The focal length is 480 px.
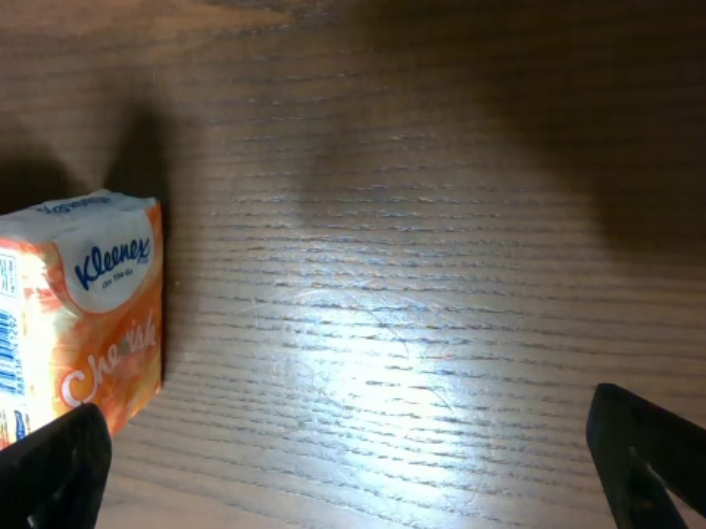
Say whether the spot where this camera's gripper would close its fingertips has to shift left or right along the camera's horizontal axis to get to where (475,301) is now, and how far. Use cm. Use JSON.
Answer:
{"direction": "right", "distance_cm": 4.0}

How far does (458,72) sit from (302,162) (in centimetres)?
4.9

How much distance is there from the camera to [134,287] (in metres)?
0.142

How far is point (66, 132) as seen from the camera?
0.503ft

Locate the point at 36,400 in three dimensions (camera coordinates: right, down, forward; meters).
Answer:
(-0.083, 0.036, 0.122)

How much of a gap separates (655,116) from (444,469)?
121 millimetres

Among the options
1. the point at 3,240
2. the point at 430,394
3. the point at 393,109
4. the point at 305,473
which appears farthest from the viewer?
the point at 305,473

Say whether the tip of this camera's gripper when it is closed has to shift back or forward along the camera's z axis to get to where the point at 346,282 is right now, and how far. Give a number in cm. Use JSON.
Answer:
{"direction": "forward", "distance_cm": 5.3}

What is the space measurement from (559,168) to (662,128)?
0.024 m

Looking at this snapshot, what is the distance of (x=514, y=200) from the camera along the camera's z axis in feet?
0.428

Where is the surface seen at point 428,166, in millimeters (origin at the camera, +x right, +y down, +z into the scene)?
(21, -27, 133)

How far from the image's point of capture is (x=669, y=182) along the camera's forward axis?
0.398 feet

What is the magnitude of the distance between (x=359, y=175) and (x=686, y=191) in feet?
0.273

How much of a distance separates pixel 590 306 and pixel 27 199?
0.616 ft

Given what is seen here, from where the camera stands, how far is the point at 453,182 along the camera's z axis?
13.2 centimetres

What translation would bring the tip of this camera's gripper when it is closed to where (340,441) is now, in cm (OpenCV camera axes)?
(-0.1, 2.7, 7.2)

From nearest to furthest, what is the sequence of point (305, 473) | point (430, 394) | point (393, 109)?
1. point (393, 109)
2. point (430, 394)
3. point (305, 473)

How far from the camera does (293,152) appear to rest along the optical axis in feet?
0.457

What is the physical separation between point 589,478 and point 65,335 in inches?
6.20

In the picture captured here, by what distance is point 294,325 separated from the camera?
15.6 centimetres

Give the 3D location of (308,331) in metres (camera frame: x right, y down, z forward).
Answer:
(-0.015, 0.022, 0.156)

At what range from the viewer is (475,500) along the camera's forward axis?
0.162 metres

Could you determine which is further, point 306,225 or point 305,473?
point 305,473

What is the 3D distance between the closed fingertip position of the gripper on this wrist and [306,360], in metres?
0.066

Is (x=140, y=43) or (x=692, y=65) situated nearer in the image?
(x=692, y=65)

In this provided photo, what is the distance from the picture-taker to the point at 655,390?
0.451ft
